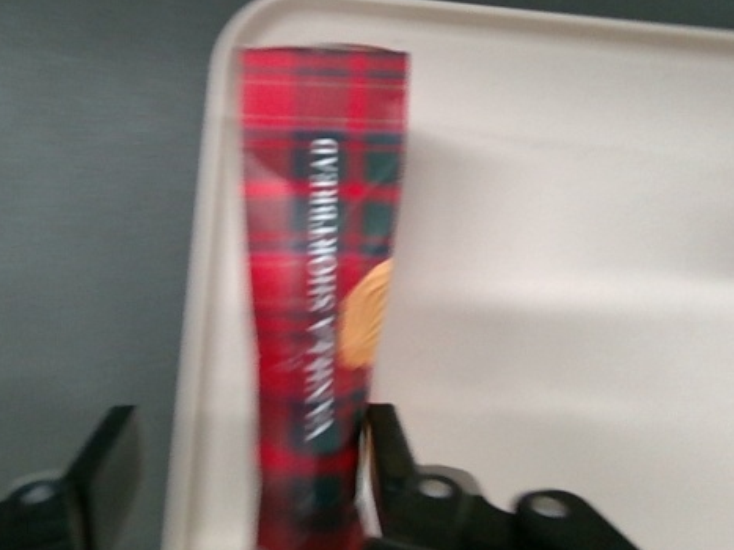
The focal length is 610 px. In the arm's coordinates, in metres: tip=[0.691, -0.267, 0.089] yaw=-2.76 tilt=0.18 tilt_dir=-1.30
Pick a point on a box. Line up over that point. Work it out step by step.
Box: pixel (319, 299)
Where the gripper would land: (246, 423)
Offset right in the image ≈ 0.018 m
Offset up in the image ≈ 0.035 m
Image right, in the arm's axes = (cos(yaw), sin(yaw)) = (cos(-2.76), sin(-2.76)) = (-0.928, -0.372)
Image up, in the arm's axes = (-sin(yaw), cos(yaw)) = (0.372, -0.928)
Move = offset right · image right + offset up · image up = 0.018 · (-0.928, -0.372) + 0.035 · (0.372, -0.928) = (-0.004, -0.039) m
New position = tip + move = (0.691, -0.267) + (-0.004, -0.039) = (0.687, -0.306) m
Distance to move = √((-0.004)² + (-0.039)²) = 0.039 m
Lined up before moving (within 0.02 m)? 0.039 ≥ 0.02, so no
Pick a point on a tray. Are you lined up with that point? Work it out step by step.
Tray: pixel (604, 285)
Where the gripper would land: (246, 423)
Offset right in the image ≈ 0.142 m
Offset up in the image ≈ 0.029 m
Image right, in the arm's axes = (cos(yaw), sin(yaw)) = (cos(-2.76), sin(-2.76)) = (-0.928, -0.372)
Image up, in the arm's axes = (-sin(yaw), cos(yaw)) = (0.372, -0.928)
Move = offset right · image right + offset up · image up = 0.142 · (-0.928, -0.372) + 0.029 · (0.372, -0.928) = (-0.121, -0.080) m
New position = tip + move = (0.691, -0.267) + (-0.121, -0.080) = (0.570, -0.347) m
Distance to move = √((-0.121)² + (-0.080)²) = 0.145 m
Lined up (within 0.02 m)? 0.145 ≥ 0.02, so no
